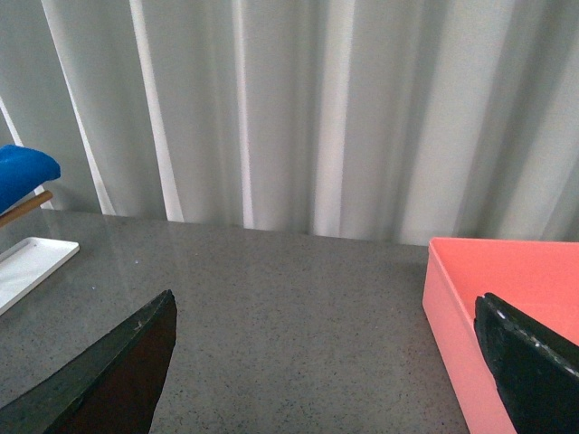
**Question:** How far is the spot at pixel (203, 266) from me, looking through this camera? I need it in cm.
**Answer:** 59.4 cm

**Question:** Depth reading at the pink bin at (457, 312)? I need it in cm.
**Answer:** 37.9 cm

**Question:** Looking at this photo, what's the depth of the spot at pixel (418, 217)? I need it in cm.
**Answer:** 63.9 cm

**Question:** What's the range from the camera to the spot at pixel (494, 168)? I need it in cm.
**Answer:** 60.3 cm

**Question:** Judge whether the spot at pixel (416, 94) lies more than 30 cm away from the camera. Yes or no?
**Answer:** yes

